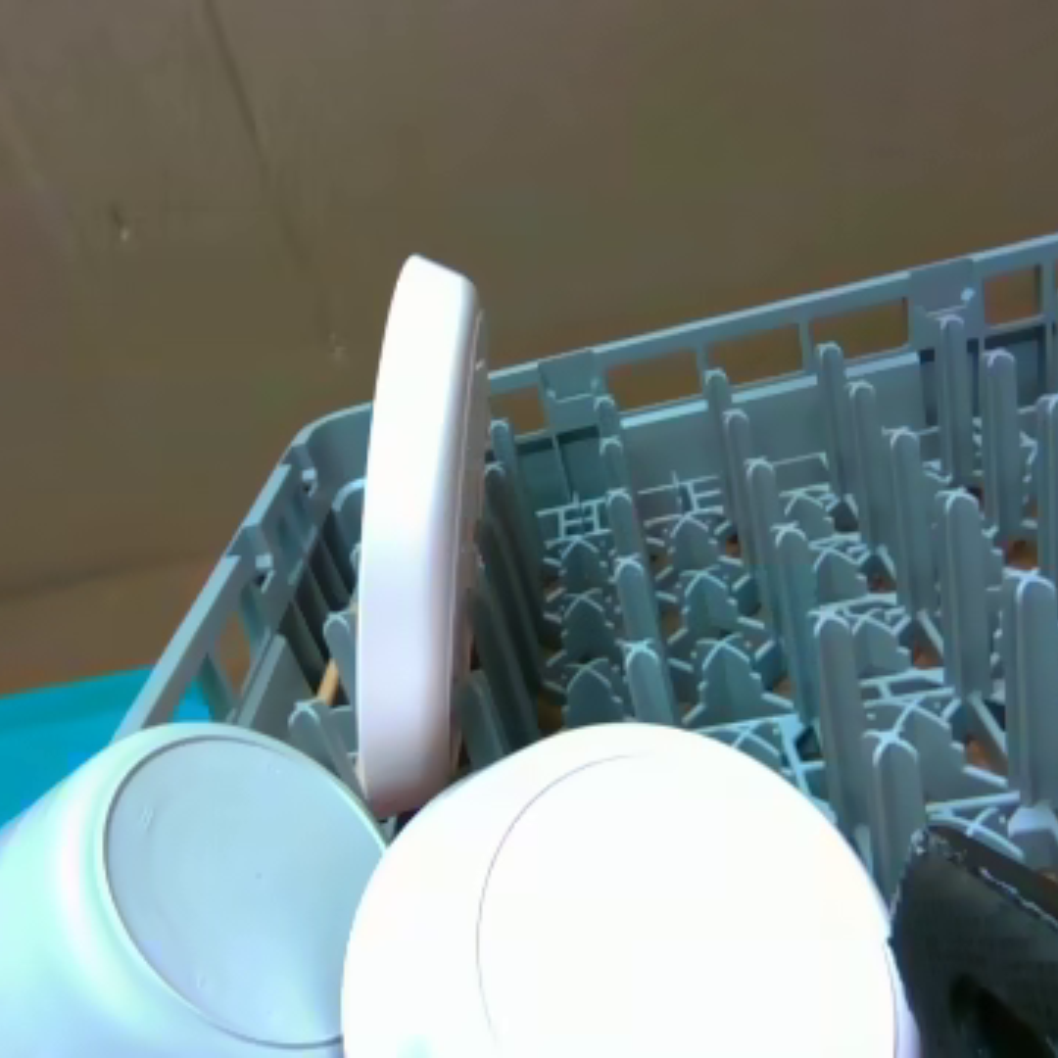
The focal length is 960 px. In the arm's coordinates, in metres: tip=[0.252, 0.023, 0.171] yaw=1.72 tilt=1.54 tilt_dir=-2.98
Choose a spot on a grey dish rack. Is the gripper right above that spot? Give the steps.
Grey dish rack: at (968, 562)
Where the gripper would land: below the picture
Error right in the picture ~ 0.141 m
Error up in the picture ~ 0.198 m
Picture right, in the arm's axes = (cos(yaw), sin(yaw)) = (cos(1.72), sin(1.72)) = (-0.149, 0.989)
Picture up, in the arm's axes = (-sin(yaw), cos(yaw)) = (-0.989, -0.149)
Move = error right * picture right + error up * picture up = 0.141 * (-0.149, 0.989) + 0.198 * (-0.989, -0.149) = (-0.217, 0.110) m
New position = tip + move = (0.252, 0.023) + (-0.217, 0.110) = (0.035, 0.133) m
Length of the move = sqrt((-0.217)**2 + 0.110**2) = 0.243 m
Lined up (within 0.02 m)? 0.243 >= 0.02, so no
